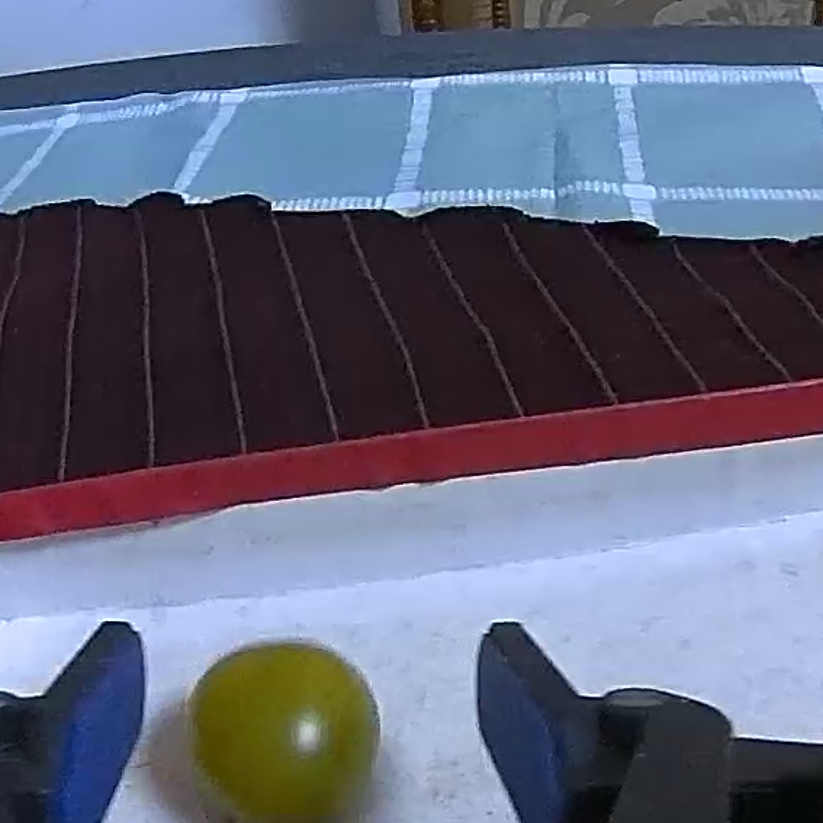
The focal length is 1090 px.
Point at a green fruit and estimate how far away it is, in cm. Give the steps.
Position in the image: (286, 722)
Edge pixels: (192, 739), (378, 739)
Size in the image = 378 − 192 = 186 px
Actual size ≈ 3.2 cm
Distance = focal length × actual size / size in the image = 1090 × 3.2 / 186 = 18.8 cm
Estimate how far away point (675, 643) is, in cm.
20.6
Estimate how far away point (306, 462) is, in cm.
22.2
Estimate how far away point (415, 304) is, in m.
0.33
